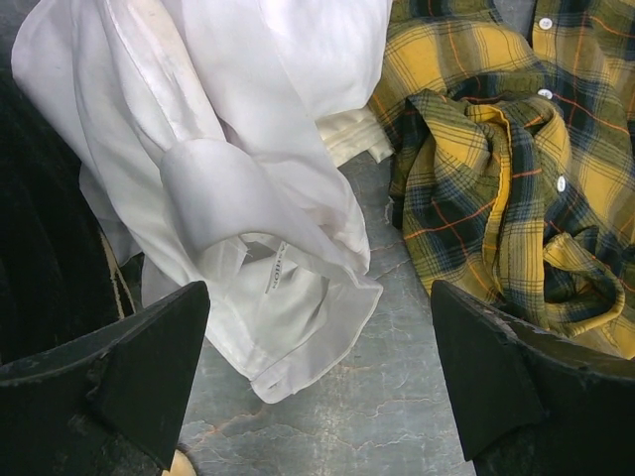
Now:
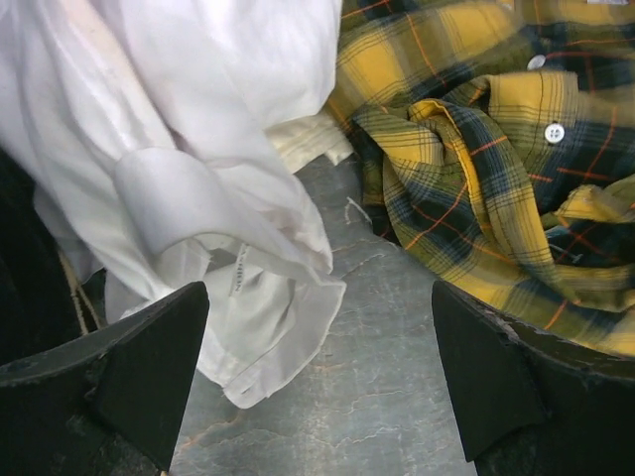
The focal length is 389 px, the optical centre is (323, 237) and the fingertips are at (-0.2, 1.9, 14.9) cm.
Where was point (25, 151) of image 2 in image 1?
[75, 132]
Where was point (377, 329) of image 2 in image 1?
[408, 334]
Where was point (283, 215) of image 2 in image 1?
[325, 213]
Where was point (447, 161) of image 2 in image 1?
[488, 172]
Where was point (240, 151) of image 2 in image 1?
[290, 146]
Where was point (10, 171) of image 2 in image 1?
[60, 151]
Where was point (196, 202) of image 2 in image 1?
[243, 199]
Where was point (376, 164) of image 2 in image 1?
[415, 151]
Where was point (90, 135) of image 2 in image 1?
[141, 122]
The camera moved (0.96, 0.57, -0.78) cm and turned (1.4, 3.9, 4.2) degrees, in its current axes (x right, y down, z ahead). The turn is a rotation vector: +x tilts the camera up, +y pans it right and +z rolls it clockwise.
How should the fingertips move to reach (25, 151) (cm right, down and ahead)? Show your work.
In image 1: (75, 132)
Lens distortion: small
Without the rotation = (75, 132) rotated by (-1.4, -3.9, -4.2) degrees = (31, 157)
Shift in x = 31 − 25 = 6 px, too small to triangulate
Depth ≈ 25.3 cm
Right of the camera ≈ -19.7 cm
Down from the camera ≈ -5.7 cm
Offset = (right, down, depth) − fingertips = (-19.7, -5.7, 25.3) − (-0.2, 1.9, 14.9) = (-19.5, -7.6, 10.4) cm
Would the fingertips close on that exact spot? no
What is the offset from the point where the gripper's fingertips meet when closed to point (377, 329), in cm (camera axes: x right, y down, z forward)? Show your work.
In image 1: (408, 334)
Lens distortion: small, but the parallax is too slight for a reliable depth
Depth ≈ 35.1 cm
Right of the camera = (x − centre x) × depth / focal length = (377 − 323) × 35.1 / 389 = 4.9 cm
Down from the camera = (y − centre y) × depth / focal length = (329 − 237) × 35.1 / 389 = 8.3 cm
Offset = (right, down, depth) − fingertips = (4.9, 8.3, 35.1) − (-0.2, 1.9, 14.9) = (5.1, 6.4, 20.2) cm
Would the fingertips close on that exact spot? no
